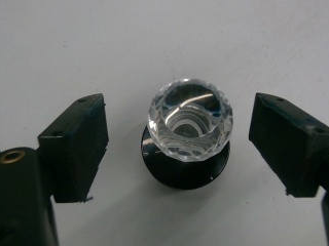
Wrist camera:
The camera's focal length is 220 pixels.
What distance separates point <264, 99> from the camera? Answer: Roughly 3.9 in.
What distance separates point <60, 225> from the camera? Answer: Roughly 5.5 in.
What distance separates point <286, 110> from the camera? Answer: Roughly 3.5 in.
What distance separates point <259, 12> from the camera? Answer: Roughly 7.3 in.
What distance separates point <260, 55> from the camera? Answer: Roughly 6.8 in.
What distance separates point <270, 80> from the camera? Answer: Roughly 6.5 in.
